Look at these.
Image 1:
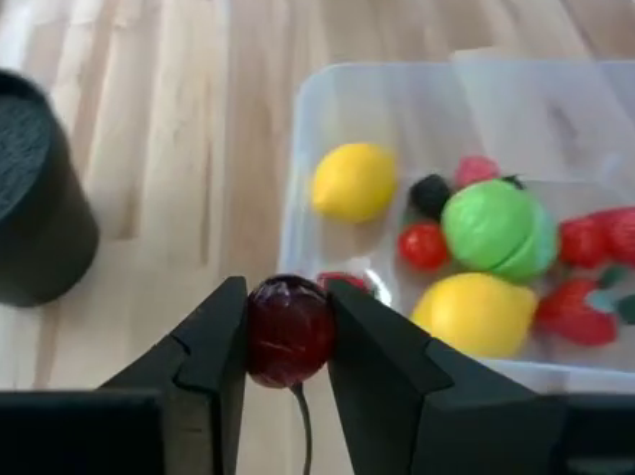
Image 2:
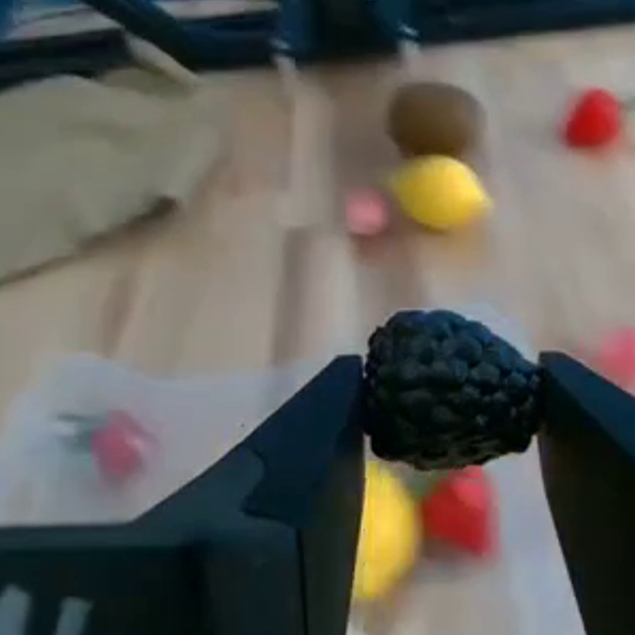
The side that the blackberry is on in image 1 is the right.
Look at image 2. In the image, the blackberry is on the right.
